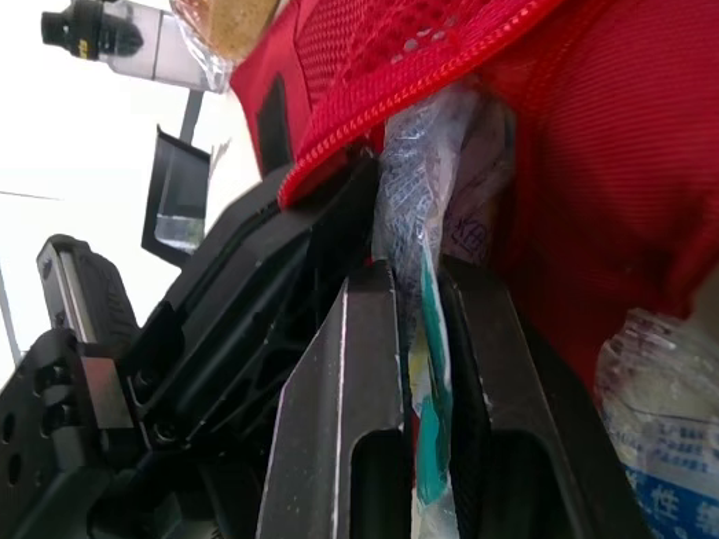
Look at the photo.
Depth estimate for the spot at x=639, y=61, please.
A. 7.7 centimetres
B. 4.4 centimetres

A

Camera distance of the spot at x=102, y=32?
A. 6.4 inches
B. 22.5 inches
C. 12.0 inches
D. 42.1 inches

B

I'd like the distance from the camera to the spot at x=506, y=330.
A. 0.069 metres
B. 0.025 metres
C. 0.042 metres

A

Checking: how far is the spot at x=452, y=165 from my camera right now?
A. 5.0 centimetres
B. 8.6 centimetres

B

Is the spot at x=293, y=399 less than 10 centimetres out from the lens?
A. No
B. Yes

B

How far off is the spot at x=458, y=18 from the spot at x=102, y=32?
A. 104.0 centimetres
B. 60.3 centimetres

B

